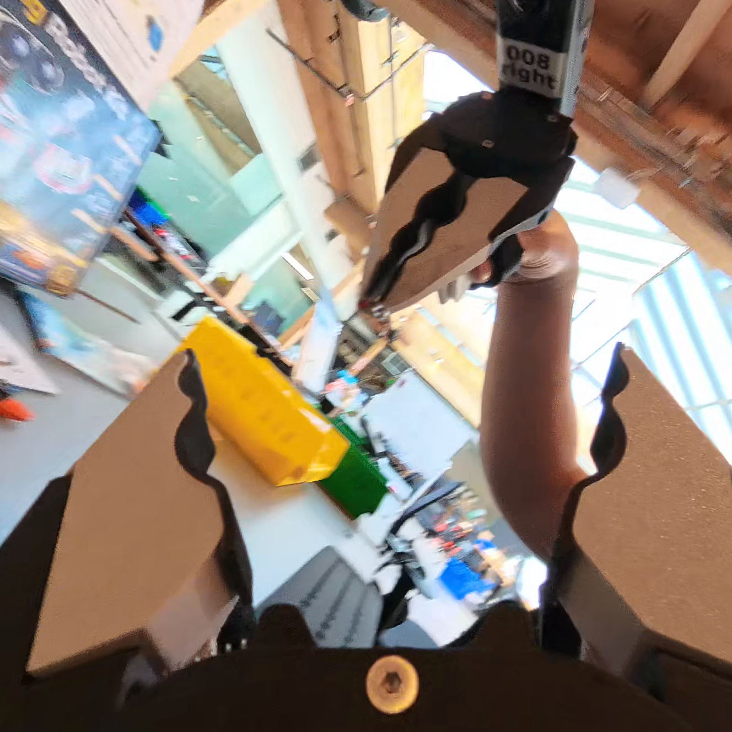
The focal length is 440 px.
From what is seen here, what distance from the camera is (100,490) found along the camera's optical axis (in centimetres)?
8.4

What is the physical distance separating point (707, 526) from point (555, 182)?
0.203m

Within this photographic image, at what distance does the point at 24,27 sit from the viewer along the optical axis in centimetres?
37.9

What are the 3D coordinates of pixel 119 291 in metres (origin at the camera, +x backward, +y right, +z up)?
(-0.892, -0.458, 0.138)

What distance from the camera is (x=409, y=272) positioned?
20.5 cm

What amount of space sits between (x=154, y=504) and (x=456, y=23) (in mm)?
3432

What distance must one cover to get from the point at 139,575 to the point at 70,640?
0.033 feet

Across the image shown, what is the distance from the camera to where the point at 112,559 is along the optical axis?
0.234 feet

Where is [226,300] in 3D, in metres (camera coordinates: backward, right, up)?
(-3.284, -0.963, 0.458)

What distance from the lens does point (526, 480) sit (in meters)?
0.349

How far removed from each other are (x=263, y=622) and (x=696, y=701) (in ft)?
0.177

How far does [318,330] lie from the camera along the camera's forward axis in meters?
1.650

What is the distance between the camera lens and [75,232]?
0.490 metres

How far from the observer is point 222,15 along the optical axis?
3000 mm

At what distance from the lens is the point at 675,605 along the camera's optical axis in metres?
0.057

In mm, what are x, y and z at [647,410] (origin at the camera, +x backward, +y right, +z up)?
(-92, 62, -10)

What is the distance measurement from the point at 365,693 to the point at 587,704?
0.024m
